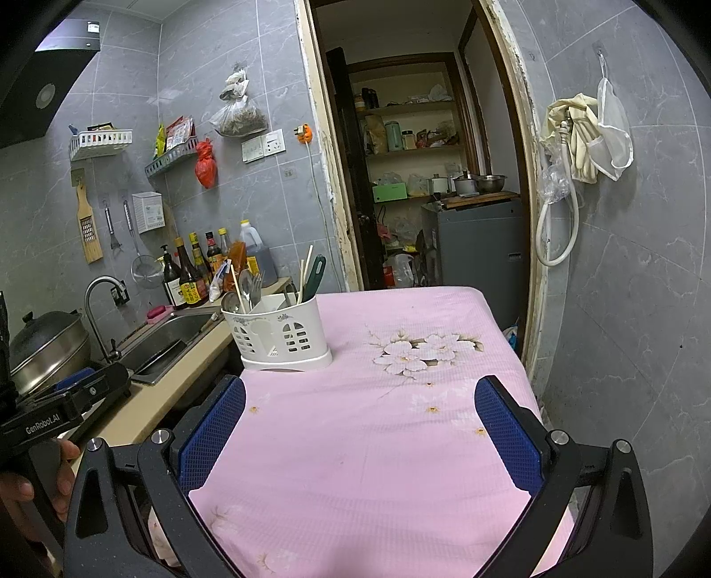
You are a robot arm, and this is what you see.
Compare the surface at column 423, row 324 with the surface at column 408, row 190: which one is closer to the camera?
The surface at column 423, row 324.

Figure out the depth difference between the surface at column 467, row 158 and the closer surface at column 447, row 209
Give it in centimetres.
57.0 cm more distance.

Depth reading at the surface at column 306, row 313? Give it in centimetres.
Roughly 43.8 cm from the viewpoint.

